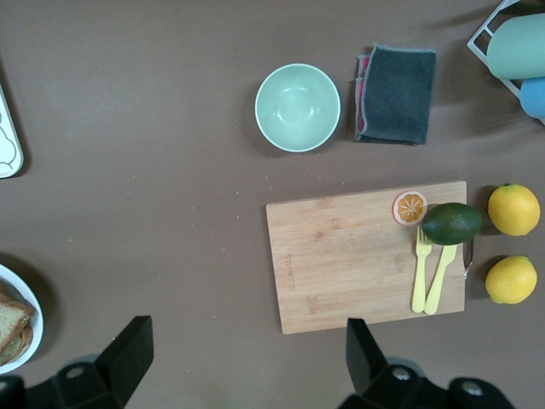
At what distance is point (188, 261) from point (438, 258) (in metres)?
0.428

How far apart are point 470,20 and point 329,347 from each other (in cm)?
58.5

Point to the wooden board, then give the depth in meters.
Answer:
[352, 264], 0.559 meters

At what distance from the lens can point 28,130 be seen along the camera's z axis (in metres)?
0.511

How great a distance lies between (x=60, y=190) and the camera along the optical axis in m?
0.533

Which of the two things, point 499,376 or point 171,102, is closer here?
point 171,102

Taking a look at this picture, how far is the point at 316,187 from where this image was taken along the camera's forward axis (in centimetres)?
54.1

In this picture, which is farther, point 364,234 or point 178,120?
point 364,234

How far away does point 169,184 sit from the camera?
535 mm

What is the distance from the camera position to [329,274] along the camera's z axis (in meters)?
0.562

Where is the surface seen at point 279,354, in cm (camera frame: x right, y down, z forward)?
(1.0, 27.5, 60.9)

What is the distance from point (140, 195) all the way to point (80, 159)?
10.9 centimetres

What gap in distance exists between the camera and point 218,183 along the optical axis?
1.761ft

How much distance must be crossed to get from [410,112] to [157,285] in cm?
50.4

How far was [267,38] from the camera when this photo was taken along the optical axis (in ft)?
1.609

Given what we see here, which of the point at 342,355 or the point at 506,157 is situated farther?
the point at 342,355

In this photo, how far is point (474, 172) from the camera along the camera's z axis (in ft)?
1.774

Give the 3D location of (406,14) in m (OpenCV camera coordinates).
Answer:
(0.197, -0.285, 0.487)
